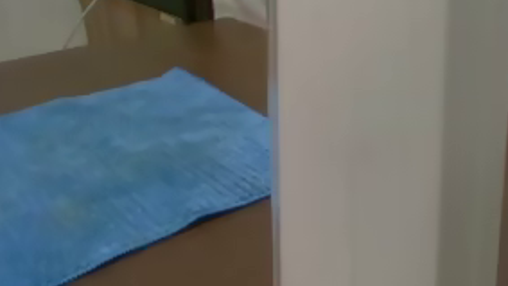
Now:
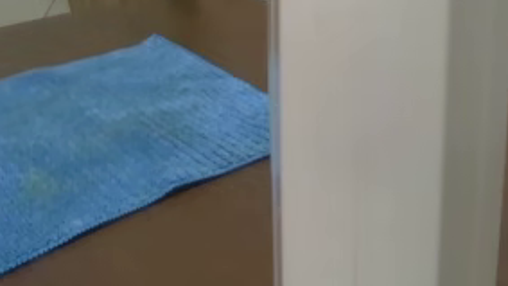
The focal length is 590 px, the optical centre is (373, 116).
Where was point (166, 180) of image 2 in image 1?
[189, 210]
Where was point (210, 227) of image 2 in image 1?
[233, 257]
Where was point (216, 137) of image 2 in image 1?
[237, 169]
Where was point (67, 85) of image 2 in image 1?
[92, 115]
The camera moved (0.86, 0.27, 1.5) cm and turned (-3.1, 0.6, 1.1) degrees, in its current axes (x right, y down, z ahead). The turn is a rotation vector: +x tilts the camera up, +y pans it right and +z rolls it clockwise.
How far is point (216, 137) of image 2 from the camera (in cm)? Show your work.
Match in image 1: (237, 169)
Lens distortion: small
Without the rotation = (237, 169) rotated by (3.1, -0.6, -1.1) degrees = (232, 140)
Disparity in x = 232 - 216 = 16 px
Pixels from centre = 232 - 373 = -141 px
Depth = (focal length * move right - pixels from centre * move ahead) / disparity = (590 * 0.86 - (-141) * 1.5) / 16 = (507.4 - (-211.5)) / 16 = 718.9 / 16 = 44.9 cm
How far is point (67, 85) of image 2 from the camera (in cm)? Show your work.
Match in image 1: (92, 115)
Lens distortion: small
Without the rotation = (92, 115) rotated by (3.1, -0.6, -1.1) degrees = (84, 88)
Disparity in x = 84 - 67 = 17 px
Pixels from centre = 84 - 373 = -289 px
Depth = (focal length * move right - pixels from centre * move ahead) / disparity = (590 * 0.86 - (-289) * 1.5) / 17 = (507.4 - (-433.5)) / 17 = 940.9 / 17 = 55.3 cm
